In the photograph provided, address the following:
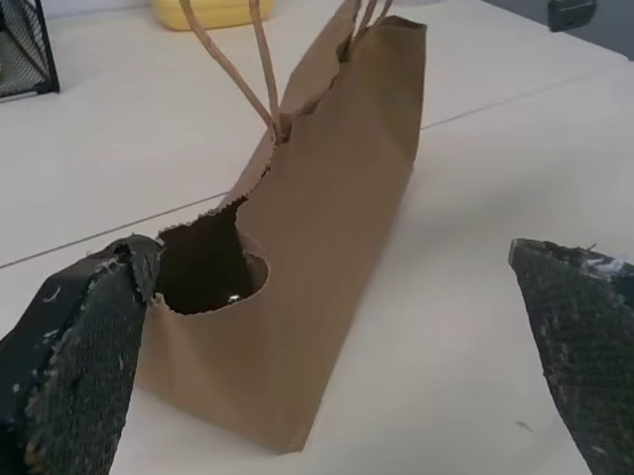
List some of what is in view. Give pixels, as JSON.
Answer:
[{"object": "bag", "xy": [332, 169]}]

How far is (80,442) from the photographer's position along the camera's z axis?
0.068 m

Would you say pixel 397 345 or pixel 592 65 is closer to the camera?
pixel 397 345

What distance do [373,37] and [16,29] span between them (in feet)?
1.498

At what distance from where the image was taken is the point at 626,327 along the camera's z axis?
0.236 feet

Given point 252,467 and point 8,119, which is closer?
point 252,467

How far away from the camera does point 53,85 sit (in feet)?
1.437

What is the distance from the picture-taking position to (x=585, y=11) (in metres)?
0.154

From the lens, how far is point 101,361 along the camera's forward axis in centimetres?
7.5

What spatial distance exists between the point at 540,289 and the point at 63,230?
0.293m

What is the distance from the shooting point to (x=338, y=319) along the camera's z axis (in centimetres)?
26.8

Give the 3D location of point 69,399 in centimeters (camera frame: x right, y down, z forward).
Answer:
(-3.1, 2.0, 6.5)

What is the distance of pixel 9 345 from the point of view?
2.49 inches

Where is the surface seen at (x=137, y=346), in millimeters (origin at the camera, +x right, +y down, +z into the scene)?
(-32, 19, 93)

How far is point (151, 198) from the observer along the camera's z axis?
1.131 feet

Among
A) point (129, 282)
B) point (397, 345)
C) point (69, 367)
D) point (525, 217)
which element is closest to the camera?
point (69, 367)

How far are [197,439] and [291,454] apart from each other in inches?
1.56

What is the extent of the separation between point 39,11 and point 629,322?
45.7cm
